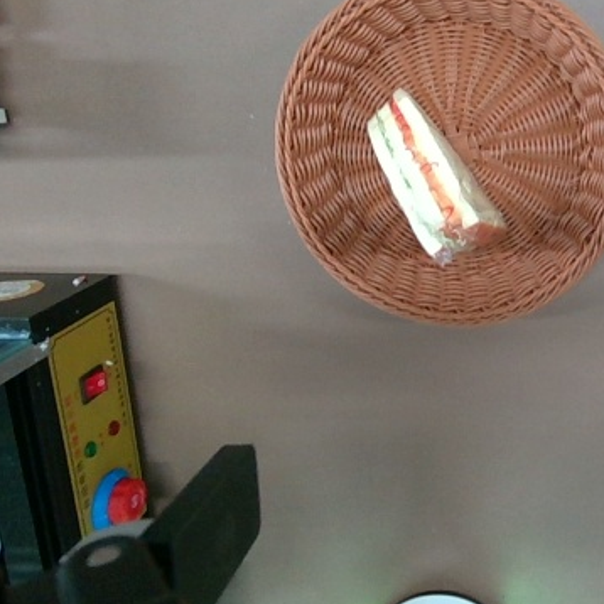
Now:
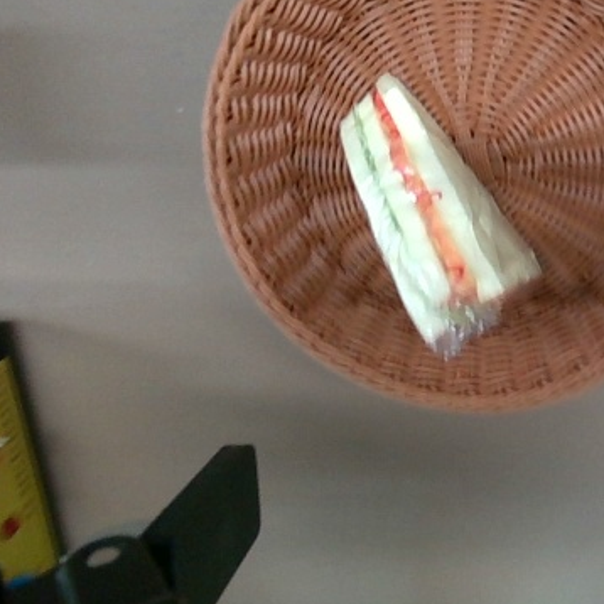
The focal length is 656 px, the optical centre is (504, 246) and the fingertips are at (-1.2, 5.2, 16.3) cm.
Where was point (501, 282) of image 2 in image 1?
[478, 217]
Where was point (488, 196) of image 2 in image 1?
[469, 172]
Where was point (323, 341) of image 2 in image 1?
[353, 275]
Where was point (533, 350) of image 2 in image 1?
[502, 281]
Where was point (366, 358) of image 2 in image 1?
[384, 288]
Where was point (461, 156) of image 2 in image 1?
[450, 144]
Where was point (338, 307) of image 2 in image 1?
[363, 253]
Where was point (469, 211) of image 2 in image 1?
[457, 175]
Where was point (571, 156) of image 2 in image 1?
[525, 145]
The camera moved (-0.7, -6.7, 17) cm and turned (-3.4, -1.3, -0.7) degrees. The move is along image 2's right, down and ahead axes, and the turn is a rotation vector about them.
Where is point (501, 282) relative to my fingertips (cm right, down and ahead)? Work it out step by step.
Same point in image 1: (478, 217)
Lens distortion: small
With the camera's turn undone = (478, 217) rotated by (3.4, 1.3, 0.7) degrees = (493, 178)
Parallax in y = 178 - 282 = -104 px
Pixels from centre = 178 - 246 = -68 px
Depth = (focal length × move down - pixels from centre × move ahead) / parallax = (656 × (-6.7) - (-68) × 17) / (-104) = (-4395.2 - (-1156)) / (-104) = -3239.2 / (-104) = 31.1 cm
Right of the camera = (x - centre x) × depth / focal length = (501 - 504) × 31.1 / 656 = -0.1 cm
Down from the camera = (y - centre y) × depth / focal length = (282 - 246) × 31.1 / 656 = 1.7 cm
Offset = (right, down, depth) - fingertips = (-0.1, 1.7, 31.1) - (-1.2, 5.2, 16.3) = (1.1, -3.5, 14.8) cm
Between the fingers? no
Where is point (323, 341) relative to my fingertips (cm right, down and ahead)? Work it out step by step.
Same point in image 1: (353, 275)
Lens distortion: small
With the camera's turn undone = (353, 275) rotated by (3.4, 1.3, 0.7) degrees = (369, 234)
Parallax in y = 234 - 341 = -107 px
Pixels from centre = 234 - 246 = -12 px
Depth = (focal length × move down - pixels from centre × move ahead) / parallax = (656 × (-6.7) - (-12) × 17) / (-107) = (-4395.2 - (-204)) / (-107) = -4191.2 / (-107) = 39.2 cm
Right of the camera = (x - centre x) × depth / focal length = (323 - 504) × 39.2 / 656 = -10.8 cm
Down from the camera = (y - centre y) × depth / focal length = (341 - 246) × 39.2 / 656 = 5.7 cm
Offset = (right, down, depth) - fingertips = (-10.8, 5.7, 39.2) - (-1.2, 5.2, 16.3) = (-9.6, 0.5, 22.9) cm
Between the fingers? no
